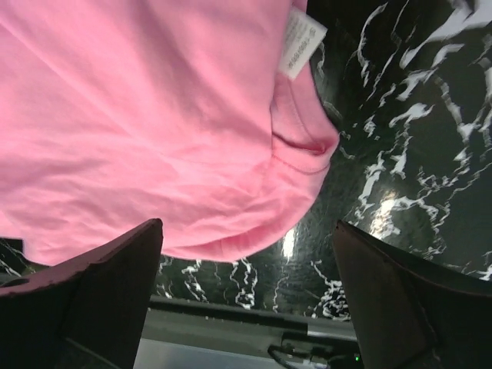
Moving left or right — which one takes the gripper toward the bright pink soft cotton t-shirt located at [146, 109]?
left

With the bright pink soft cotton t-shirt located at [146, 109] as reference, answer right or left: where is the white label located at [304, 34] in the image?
right

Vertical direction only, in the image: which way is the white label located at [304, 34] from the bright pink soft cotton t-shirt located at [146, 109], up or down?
up

